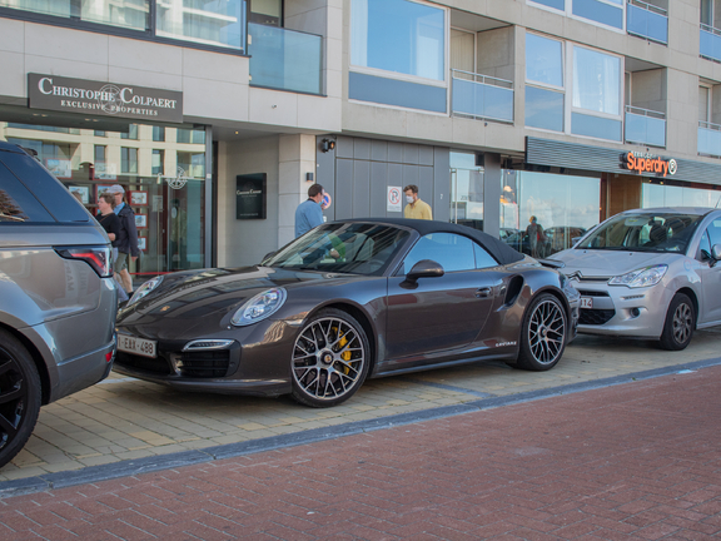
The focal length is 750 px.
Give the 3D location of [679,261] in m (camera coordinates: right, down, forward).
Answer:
(3.69, -0.11, 8.72)

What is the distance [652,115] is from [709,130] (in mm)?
3260

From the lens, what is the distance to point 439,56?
18.1 m

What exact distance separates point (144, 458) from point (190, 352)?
3.17ft

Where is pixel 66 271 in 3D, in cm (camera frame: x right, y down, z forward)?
(-159, 0, 403)

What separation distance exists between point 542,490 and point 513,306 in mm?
3133

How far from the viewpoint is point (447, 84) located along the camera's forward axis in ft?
59.4

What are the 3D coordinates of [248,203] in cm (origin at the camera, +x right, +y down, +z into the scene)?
(-256, -153, 1706)

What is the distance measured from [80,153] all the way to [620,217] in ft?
29.4

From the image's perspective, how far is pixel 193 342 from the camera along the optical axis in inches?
197

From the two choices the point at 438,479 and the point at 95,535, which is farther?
the point at 438,479

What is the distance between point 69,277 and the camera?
403cm

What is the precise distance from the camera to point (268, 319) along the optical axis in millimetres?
5157

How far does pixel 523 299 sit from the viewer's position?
22.6 feet

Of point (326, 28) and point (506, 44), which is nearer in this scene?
point (326, 28)

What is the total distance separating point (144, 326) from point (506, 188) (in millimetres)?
16332

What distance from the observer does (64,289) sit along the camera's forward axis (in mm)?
4005

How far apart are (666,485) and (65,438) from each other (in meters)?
3.48

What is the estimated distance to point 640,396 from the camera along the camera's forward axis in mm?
6188

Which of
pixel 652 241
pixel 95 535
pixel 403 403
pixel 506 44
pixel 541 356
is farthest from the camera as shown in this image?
pixel 506 44

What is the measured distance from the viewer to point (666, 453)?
14.6 feet

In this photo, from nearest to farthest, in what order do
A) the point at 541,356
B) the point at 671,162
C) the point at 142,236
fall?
the point at 541,356
the point at 142,236
the point at 671,162

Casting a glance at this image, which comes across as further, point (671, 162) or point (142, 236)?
point (671, 162)
